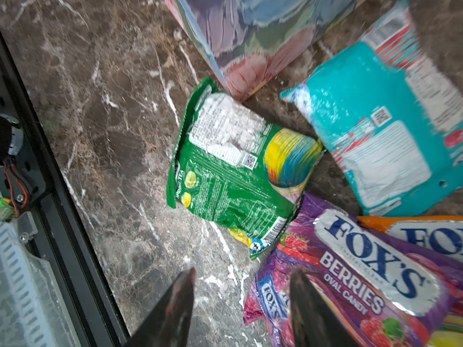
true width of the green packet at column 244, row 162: 0.135 m
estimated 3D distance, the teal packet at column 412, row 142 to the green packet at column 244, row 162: 0.143 m
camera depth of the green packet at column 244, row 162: 0.188 m
